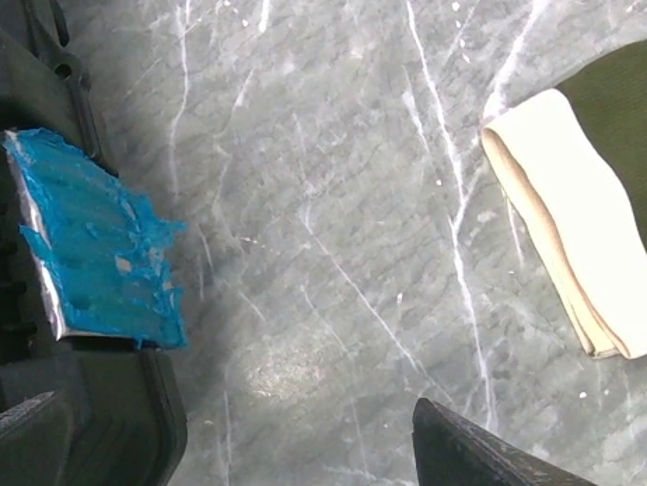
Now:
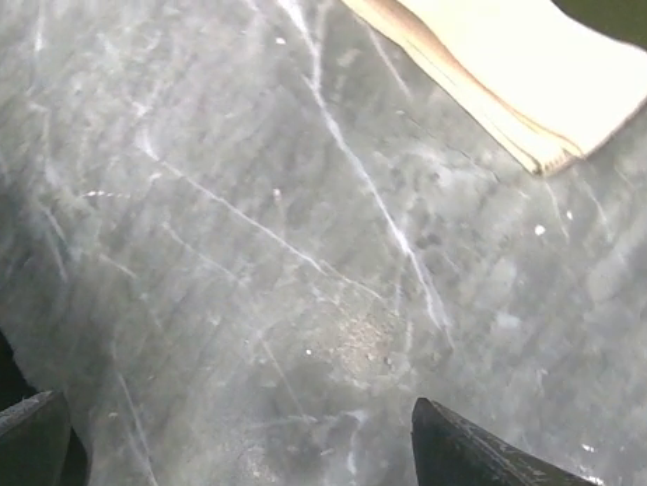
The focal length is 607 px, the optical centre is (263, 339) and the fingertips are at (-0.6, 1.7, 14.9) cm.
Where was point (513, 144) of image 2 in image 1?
[580, 328]
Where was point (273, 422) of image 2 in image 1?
[341, 470]
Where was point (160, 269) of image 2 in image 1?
[286, 321]
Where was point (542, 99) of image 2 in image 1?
[616, 307]
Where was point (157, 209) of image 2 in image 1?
[299, 273]
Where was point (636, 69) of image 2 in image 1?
out of view
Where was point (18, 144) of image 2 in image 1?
[195, 175]
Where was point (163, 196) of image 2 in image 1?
[307, 264]
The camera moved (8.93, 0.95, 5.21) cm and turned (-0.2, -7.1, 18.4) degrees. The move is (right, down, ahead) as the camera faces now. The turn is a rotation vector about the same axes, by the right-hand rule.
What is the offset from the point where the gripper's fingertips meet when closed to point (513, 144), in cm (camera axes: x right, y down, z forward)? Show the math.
Match in image 1: (580, 328)
Lens distortion: small
Without the rotation = (580, 328) rotated by (0.2, 7.1, -18.4) degrees = (660, 205)
Parallax in x = 660 − 513 = 147 px
Pixels from centre = 660 − 263 = 397 px
Depth = (focal length × move right − pixels from centre × move ahead) / parallax = (607 × 8.93 − 397 × 5.21) / 147 = (5420.51 − 2068.37) / 147 = 3352.14 / 147 = 22.8 cm
Right of the camera = (x − centre x) × depth / focal length = (513 − 263) × 22.8 / 607 = 9.4 cm
Down from the camera = (y − centre y) × depth / focal length = (144 − 339) × 22.8 / 607 = -7.3 cm
Offset = (right, down, depth) − fingertips = (9.4, -7.3, 22.8) − (-0.6, 1.7, 14.9) = (10.0, -9.0, 7.9) cm
If I closed now, would that point be between the fingertips? no
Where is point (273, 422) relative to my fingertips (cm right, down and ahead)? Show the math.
Match in image 1: (341, 470)
Lens distortion: small
Without the rotation = (341, 470) rotated by (0.2, 7.1, -18.4) degrees = (456, 427)
Parallax in x = 456 − 273 = 183 px
Pixels from centre = 456 − 263 = 193 px
Depth = (focal length × move right − pixels from centre × move ahead) / parallax = (607 × 8.93 − 193 × 5.21) / 183 = (5420.51 − 1005.53) / 183 = 4414.98 / 183 = 24.1 cm
Right of the camera = (x − centre x) × depth / focal length = (273 − 263) × 24.1 / 607 = 0.4 cm
Down from the camera = (y − centre y) × depth / focal length = (422 − 339) × 24.1 / 607 = 3.3 cm
Offset = (right, down, depth) − fingertips = (0.4, 3.3, 24.1) − (-0.6, 1.7, 14.9) = (1.0, 1.6, 9.2) cm
If I closed now, would that point be between the fingertips? no
